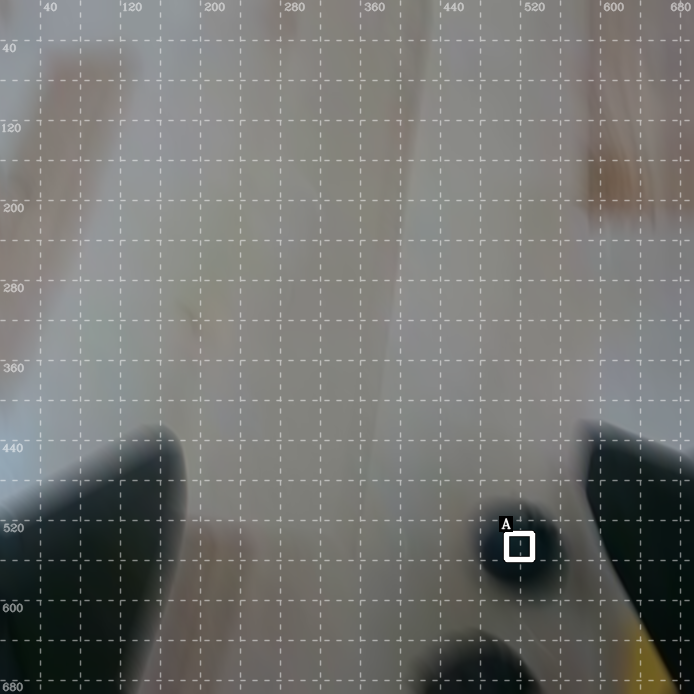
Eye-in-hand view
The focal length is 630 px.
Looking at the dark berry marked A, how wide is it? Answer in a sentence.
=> The dark berry marked A is approximately 16 millimetres in width.
